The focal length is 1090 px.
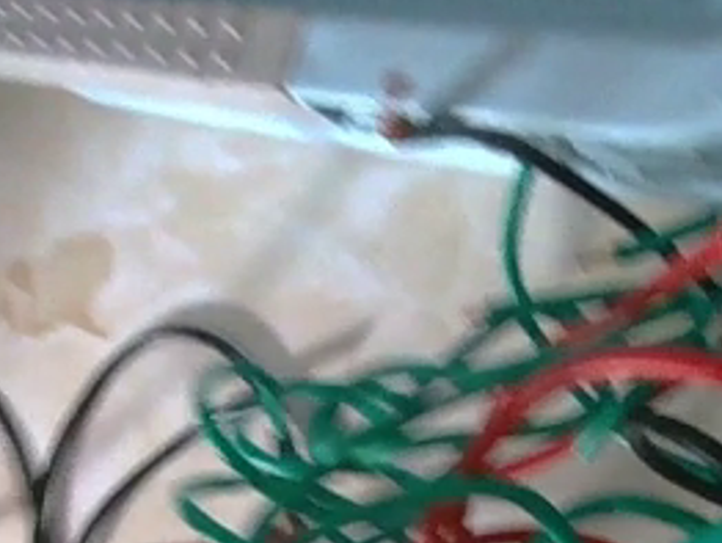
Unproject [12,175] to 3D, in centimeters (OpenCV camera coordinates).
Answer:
(-9.4, -2.5, 30.3)

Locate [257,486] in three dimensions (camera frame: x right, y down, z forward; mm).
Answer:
(-21, 43, 217)

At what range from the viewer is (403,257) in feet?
0.738

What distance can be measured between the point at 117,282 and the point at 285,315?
0.054 m

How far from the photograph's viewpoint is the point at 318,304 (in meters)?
0.234

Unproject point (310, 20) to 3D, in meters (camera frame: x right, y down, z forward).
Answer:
(-0.006, -0.030, 0.140)

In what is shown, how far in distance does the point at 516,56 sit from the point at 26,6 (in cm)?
8.6

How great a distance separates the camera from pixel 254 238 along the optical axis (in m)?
0.249

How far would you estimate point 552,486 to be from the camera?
193 mm

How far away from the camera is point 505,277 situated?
0.210 m

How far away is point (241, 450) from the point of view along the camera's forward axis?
226 mm

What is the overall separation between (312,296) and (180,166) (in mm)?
55

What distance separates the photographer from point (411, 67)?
12.9 centimetres

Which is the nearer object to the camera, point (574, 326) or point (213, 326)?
point (574, 326)

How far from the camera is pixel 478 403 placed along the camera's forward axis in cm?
20.5

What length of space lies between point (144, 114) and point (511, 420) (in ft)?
0.458

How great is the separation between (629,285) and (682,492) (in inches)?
1.52

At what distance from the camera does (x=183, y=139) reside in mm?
270

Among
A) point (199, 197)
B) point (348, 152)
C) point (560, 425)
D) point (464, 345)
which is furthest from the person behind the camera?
point (199, 197)

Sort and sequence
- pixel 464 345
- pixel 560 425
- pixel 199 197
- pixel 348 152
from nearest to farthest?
1. pixel 560 425
2. pixel 464 345
3. pixel 348 152
4. pixel 199 197

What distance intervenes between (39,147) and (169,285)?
6.7 centimetres

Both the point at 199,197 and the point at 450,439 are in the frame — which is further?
the point at 199,197
